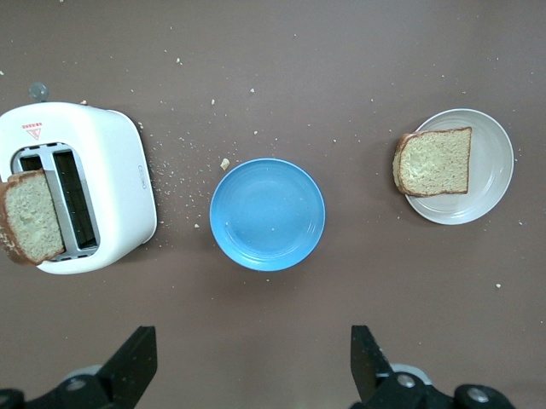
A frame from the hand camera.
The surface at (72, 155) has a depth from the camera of 435 mm.
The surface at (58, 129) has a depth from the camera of 401 mm.
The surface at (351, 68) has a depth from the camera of 551 mm.
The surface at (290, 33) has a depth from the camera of 538 mm.
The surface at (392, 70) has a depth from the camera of 553 mm.
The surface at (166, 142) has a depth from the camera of 565 mm.
